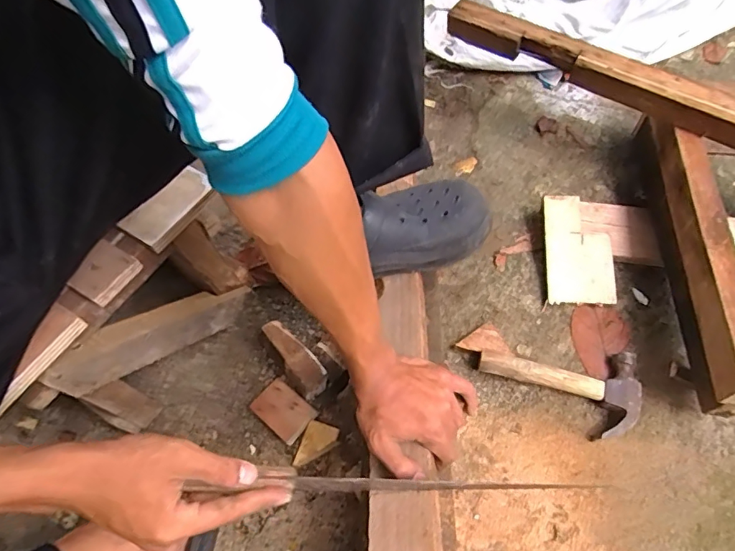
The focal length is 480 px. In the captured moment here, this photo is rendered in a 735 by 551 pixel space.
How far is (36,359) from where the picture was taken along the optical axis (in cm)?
47.0

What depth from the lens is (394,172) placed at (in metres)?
0.47

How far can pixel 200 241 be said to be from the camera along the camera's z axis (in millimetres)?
615

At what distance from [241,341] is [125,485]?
422mm

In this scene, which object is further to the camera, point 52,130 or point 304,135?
point 52,130

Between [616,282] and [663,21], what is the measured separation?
23.73 inches

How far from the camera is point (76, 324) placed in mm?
487

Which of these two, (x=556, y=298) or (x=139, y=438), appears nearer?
(x=139, y=438)

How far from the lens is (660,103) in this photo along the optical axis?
67.8 centimetres

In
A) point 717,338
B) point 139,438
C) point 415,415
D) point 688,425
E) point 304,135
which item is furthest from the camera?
point 688,425

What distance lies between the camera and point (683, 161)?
64.9 centimetres

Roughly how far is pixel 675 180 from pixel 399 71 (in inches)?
19.37

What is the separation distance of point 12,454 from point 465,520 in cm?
47.5

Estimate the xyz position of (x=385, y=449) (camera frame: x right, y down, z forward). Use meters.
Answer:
(0.018, 0.159, 0.439)

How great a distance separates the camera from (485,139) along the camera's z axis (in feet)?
2.94

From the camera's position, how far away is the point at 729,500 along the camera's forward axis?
0.57 metres

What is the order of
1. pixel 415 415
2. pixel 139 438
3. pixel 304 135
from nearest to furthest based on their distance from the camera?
pixel 304 135 → pixel 139 438 → pixel 415 415

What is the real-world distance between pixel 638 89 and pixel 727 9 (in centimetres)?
54.7

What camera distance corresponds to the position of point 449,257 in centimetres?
57.3

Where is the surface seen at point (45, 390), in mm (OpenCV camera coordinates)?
(-324, 117, 521)

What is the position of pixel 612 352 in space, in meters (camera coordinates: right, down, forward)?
(0.355, 0.111, 0.667)

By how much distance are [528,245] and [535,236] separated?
25 mm

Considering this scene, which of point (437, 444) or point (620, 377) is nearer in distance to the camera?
point (437, 444)
